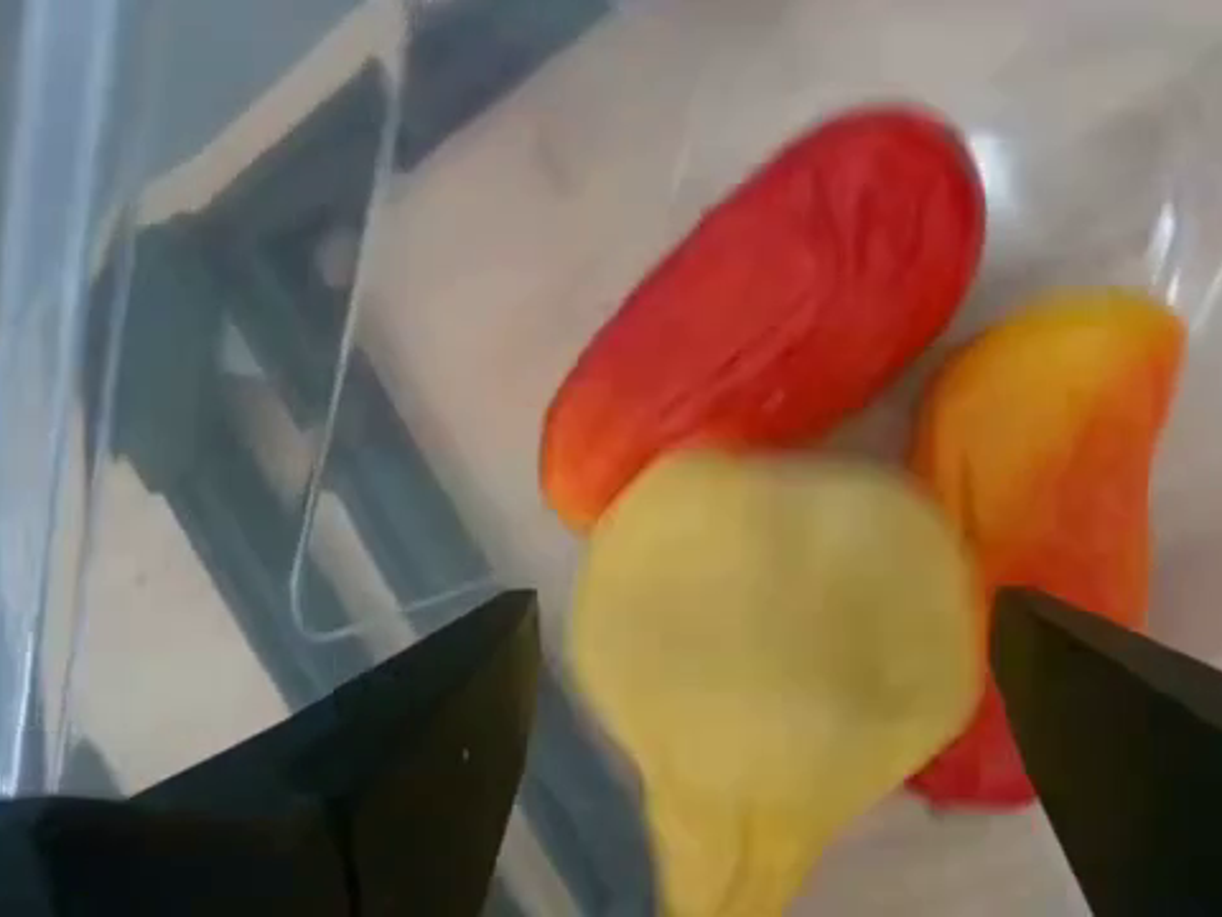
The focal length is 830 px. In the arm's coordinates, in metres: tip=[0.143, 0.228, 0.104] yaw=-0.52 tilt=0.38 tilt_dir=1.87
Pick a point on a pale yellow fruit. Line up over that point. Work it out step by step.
Pale yellow fruit: pixel (765, 638)
Going straight down, the gripper lands at: (833, 542)
Gap right in the image ≈ -0.012 m
Gap up in the image ≈ -0.019 m
Image right, in the arm's axes = (cos(yaw), sin(yaw)) = (cos(-0.52), sin(-0.52)) = (0.868, -0.497)
Image up, in the arm's axes = (-sin(yaw), cos(yaw)) = (0.497, 0.868)
Move = gap right * image right + gap up * image up = -0.012 * (0.868, -0.497) + (-0.019) * (0.497, 0.868) = (-0.020, -0.011) m
Goal = tip + move = (0.143, 0.228) + (-0.020, -0.011) = (0.123, 0.217) m
Distance to move = sqrt((-0.020)^2 + (-0.011)^2) = 0.023 m
Lined up before moving (within 0.02 m)? 0.023 >= 0.02, so no
